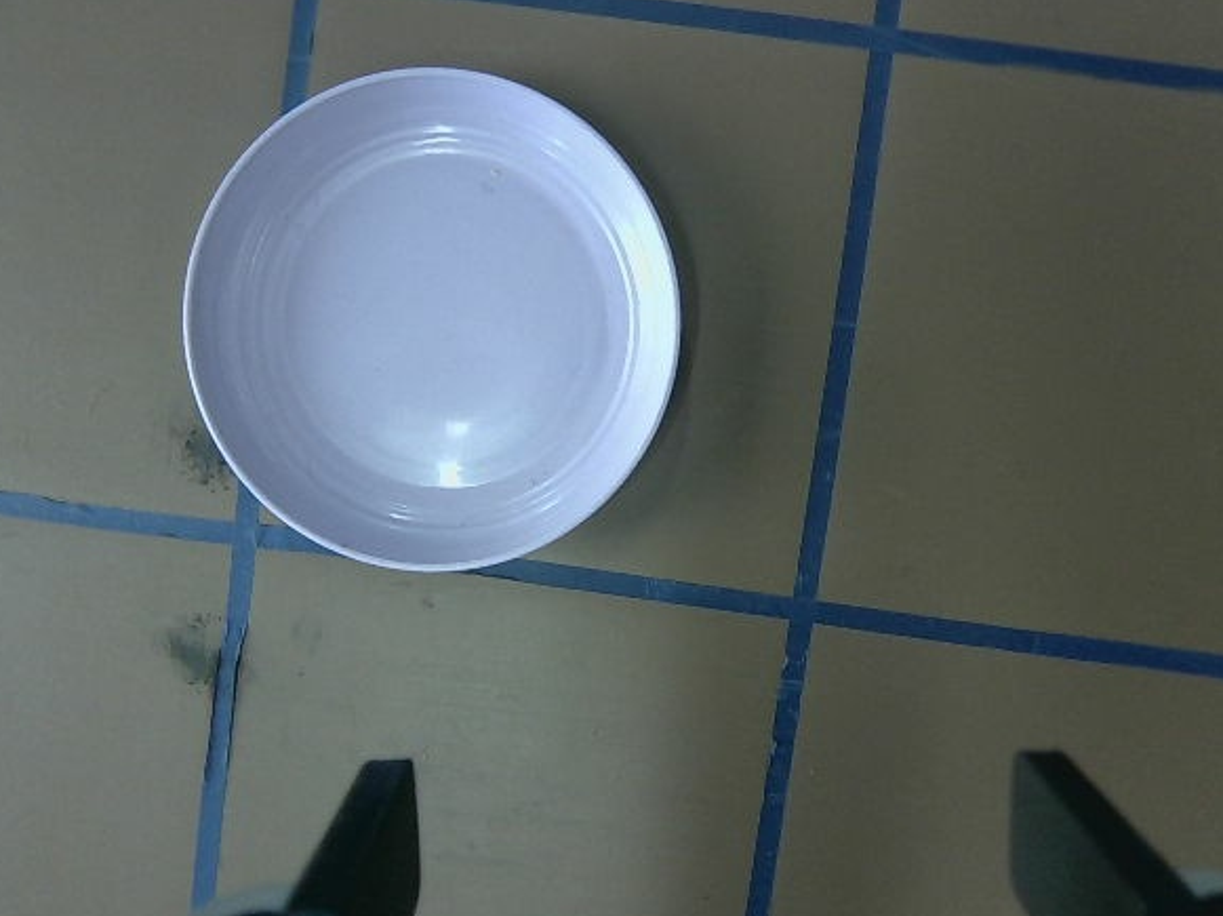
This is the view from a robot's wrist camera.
Query: The lavender plate — how wide is it in reality?
Result: 202 millimetres
